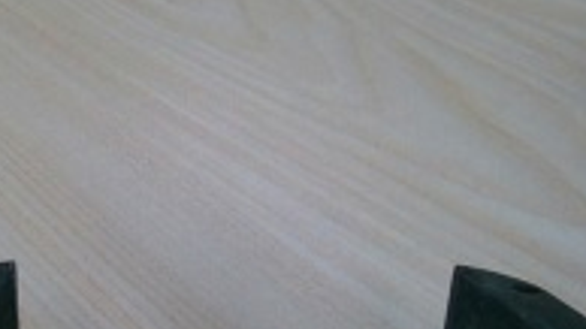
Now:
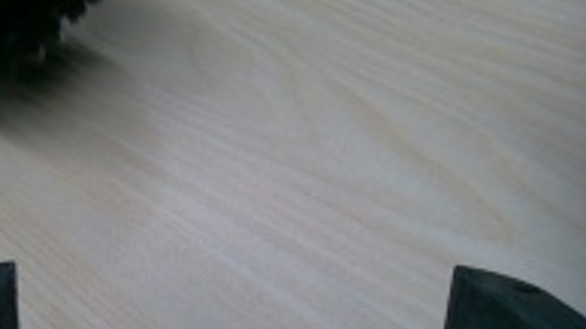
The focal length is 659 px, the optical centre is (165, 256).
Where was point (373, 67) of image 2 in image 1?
[443, 28]
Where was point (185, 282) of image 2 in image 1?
[234, 257]
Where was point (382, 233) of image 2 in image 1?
[452, 213]
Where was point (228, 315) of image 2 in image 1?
[280, 296]
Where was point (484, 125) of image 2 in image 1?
[568, 96]
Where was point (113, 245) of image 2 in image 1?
[154, 214]
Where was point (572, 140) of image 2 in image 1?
out of view
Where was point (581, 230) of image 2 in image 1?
out of view
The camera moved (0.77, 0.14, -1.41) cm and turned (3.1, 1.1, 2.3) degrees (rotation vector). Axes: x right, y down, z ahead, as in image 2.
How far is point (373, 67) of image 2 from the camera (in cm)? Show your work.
Same point in image 1: (443, 28)
Lens distortion: small
Without the rotation = (443, 28) rotated by (-3.1, -1.1, -2.3) degrees = (415, 58)
Disparity in x = 415 - 373 = 42 px
Pixels from centre = 415 - 165 = 250 px
Depth = (focal length × move right - pixels from centre × move ahead) / disparity = (659 × 0.77 - 250 × (-1.41)) / 42 = (507.43 - (-352.5)) / 42 = 859.93 / 42 = 20.5 cm
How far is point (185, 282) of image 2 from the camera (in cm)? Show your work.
Same point in image 1: (234, 257)
Lens distortion: small
Without the rotation = (234, 257) rotated by (-3.1, -1.1, -2.3) degrees = (222, 290)
Disparity in x = 222 - 185 = 37 px
Pixels from centre = 222 - 165 = 57 px
Depth = (focal length × move right - pixels from centre × move ahead) / disparity = (659 × 0.77 - 57 × (-1.41)) / 37 = (507.43 - (-80.37)) / 37 = 587.8 / 37 = 15.9 cm
